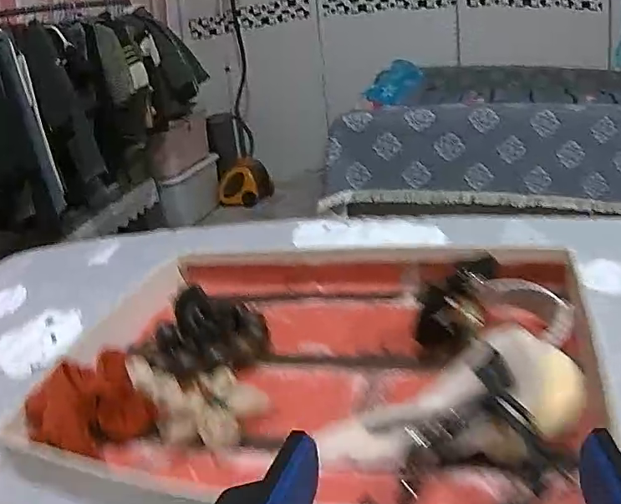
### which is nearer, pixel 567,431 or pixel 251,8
Pixel 567,431.

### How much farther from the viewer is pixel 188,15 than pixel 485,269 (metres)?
About 3.14 meters.

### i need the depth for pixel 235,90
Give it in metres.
About 3.51 meters.

